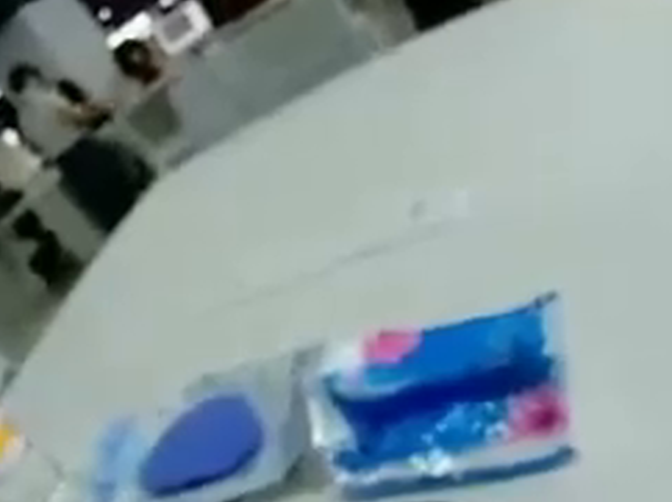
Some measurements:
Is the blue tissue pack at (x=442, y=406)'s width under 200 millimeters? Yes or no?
yes
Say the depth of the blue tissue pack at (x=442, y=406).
about 292 millimeters
